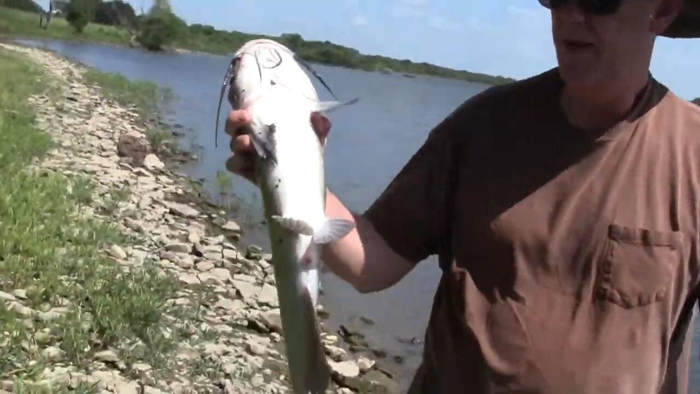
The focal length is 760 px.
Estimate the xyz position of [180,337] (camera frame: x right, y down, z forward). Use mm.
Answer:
(-1188, 985, 5340)

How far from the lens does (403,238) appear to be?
92.7 inches

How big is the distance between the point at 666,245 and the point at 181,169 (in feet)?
43.4

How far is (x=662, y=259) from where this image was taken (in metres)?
2.04

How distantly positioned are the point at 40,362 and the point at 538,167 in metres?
3.00

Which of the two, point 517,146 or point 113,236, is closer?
point 517,146

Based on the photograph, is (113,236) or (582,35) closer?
(582,35)

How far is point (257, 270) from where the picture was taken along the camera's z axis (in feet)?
28.1

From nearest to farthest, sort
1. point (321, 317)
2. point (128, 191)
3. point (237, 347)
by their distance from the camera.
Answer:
point (237, 347) < point (321, 317) < point (128, 191)

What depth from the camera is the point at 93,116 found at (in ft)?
56.8

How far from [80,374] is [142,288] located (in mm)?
1498

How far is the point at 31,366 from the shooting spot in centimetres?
393

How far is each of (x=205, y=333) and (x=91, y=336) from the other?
1.23 metres

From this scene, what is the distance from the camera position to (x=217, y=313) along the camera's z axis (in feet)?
21.4

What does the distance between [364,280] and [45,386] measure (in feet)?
7.26

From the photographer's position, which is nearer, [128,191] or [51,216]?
[51,216]

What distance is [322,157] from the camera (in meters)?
1.97

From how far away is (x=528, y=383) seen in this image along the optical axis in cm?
202

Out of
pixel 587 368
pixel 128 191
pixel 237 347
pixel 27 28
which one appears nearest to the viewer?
pixel 587 368

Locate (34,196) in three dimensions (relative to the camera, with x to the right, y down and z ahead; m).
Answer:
(-2.81, 0.00, 6.77)

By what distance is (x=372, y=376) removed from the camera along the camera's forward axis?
6.62m

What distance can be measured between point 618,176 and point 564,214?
0.59 ft

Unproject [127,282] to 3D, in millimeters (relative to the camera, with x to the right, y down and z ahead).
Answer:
(-1617, 621, 5520)
